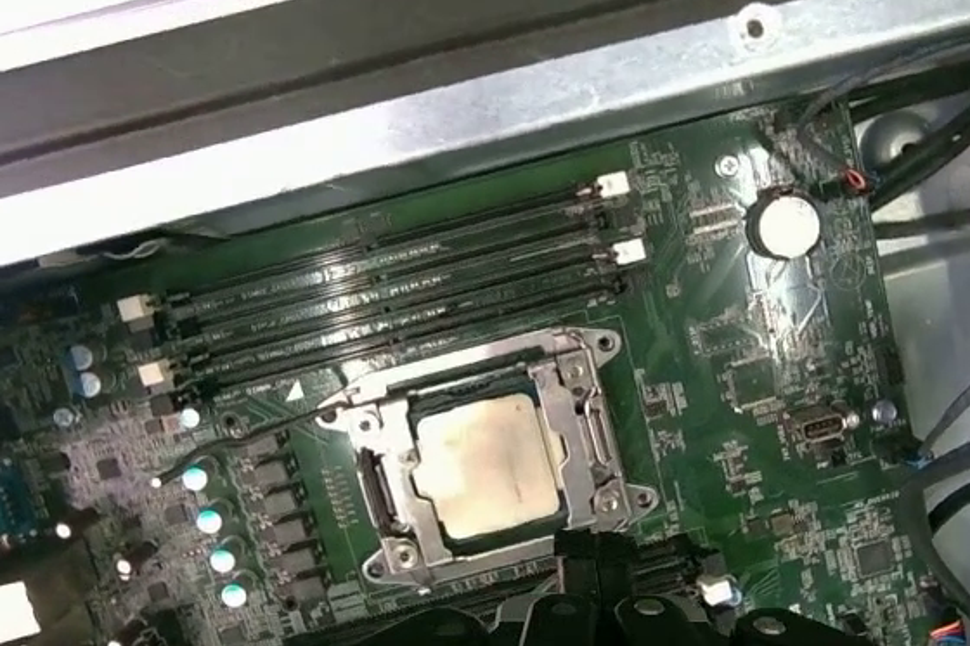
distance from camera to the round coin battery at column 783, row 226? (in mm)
224 mm

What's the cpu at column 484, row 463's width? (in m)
0.045 m

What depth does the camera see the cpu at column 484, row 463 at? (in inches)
8.9 in

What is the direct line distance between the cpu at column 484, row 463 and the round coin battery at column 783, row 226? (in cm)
12.5 cm

